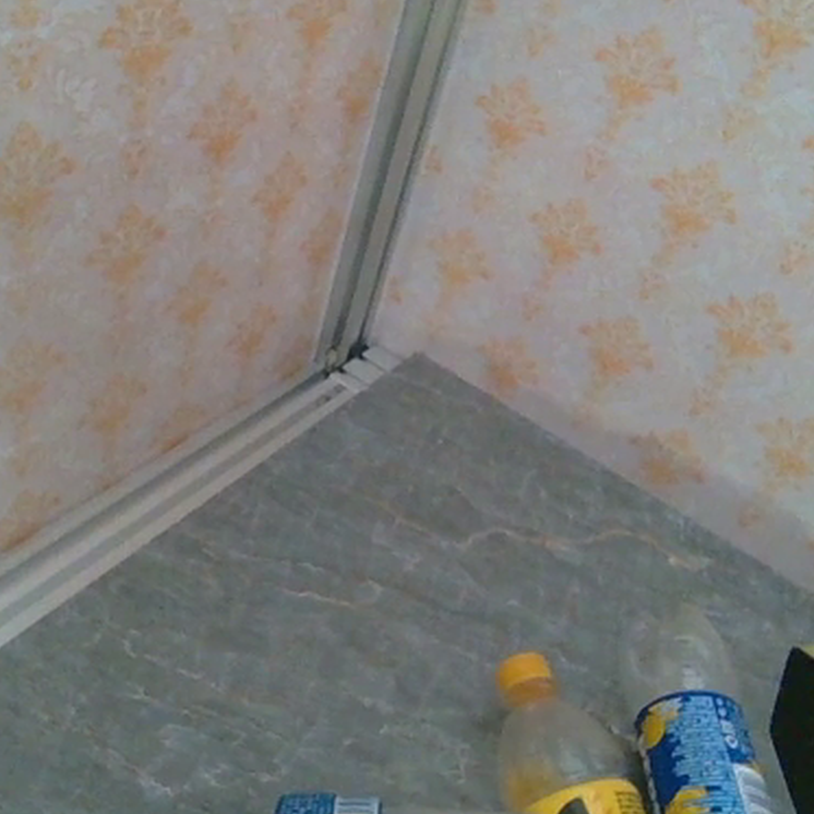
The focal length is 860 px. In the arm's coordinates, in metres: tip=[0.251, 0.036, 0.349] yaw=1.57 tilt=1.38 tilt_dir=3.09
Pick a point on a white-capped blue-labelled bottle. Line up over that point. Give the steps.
White-capped blue-labelled bottle: at (708, 791)
Spot straight below the gripper: below the image
Error right in the image: about 0.252 m
Error up in the image: about 0.157 m
Image right, in the arm's axes = (cos(yaw), sin(yaw)) = (cos(1.57), sin(1.57)) = (0.001, 1.000)
Image up, in the arm's axes = (-sin(yaw), cos(yaw)) = (-1.000, 0.001)
Move = error right * image right + error up * image up = 0.252 * (0.001, 1.000) + 0.157 * (-1.000, 0.001) = (-0.157, 0.252) m
Goal = tip + move = (0.251, 0.036) + (-0.157, 0.252) = (0.094, 0.288) m
Length of the move = sqrt((-0.157)^2 + 0.252^2) = 0.297 m
Already lined up (within 0.02 m)? 0.297 >= 0.02, so no
